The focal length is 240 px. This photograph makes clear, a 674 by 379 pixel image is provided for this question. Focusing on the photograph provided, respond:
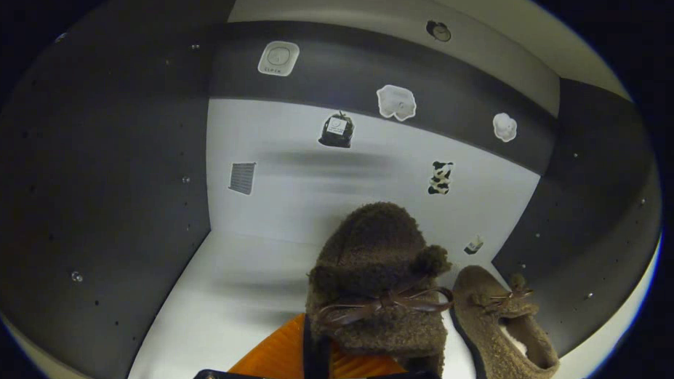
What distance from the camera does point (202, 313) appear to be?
174 millimetres

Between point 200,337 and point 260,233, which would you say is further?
point 260,233

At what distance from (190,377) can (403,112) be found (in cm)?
38.0

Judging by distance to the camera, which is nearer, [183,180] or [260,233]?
[183,180]

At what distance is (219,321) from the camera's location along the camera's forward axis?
17.2 centimetres

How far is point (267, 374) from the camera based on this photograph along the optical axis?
0.198 ft

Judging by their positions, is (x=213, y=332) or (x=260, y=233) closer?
(x=213, y=332)

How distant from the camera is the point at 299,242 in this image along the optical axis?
1.087 feet

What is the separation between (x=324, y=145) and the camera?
27.8 centimetres

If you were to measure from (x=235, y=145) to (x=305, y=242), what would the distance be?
18.5 cm

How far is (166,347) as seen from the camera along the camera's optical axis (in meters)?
0.12

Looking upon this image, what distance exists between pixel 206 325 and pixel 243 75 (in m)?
0.32

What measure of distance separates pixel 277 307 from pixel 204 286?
8.9 cm

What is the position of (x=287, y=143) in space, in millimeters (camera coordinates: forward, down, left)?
(274, -64, 59)

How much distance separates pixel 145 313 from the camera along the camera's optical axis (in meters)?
0.13

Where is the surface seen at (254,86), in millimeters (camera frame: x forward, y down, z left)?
(243, -143, 94)

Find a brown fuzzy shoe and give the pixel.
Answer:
(377, 273)

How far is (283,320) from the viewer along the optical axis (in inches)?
7.78
